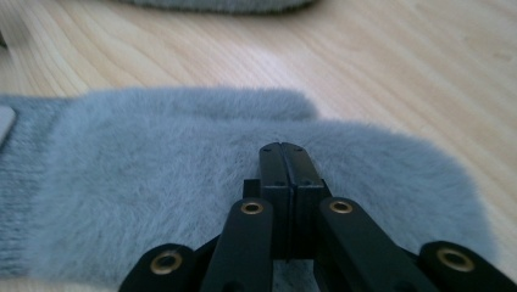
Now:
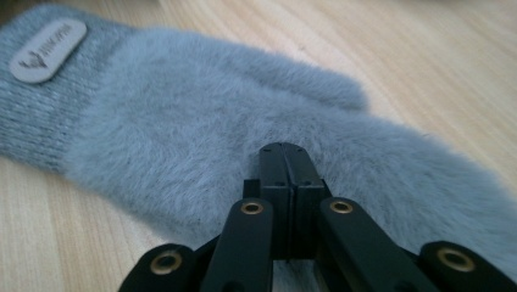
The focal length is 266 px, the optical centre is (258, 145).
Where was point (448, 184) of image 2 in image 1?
hidden
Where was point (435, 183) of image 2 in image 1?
hidden
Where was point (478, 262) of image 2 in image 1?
on the gripper
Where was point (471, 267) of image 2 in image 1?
on the gripper
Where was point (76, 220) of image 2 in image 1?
out of view
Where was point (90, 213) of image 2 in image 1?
out of view
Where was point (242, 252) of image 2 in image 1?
on the gripper
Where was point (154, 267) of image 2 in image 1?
on the gripper
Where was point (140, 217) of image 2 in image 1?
out of view
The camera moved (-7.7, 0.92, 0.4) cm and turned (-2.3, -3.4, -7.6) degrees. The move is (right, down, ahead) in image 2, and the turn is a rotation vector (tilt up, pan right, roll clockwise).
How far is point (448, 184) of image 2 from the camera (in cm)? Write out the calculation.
Same point in image 1: hidden, so can't triangulate
Estimated depth ≈ 9.9 cm
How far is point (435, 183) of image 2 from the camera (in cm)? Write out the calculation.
Same point in image 1: hidden, so can't triangulate
Estimated depth ≈ 9.9 cm
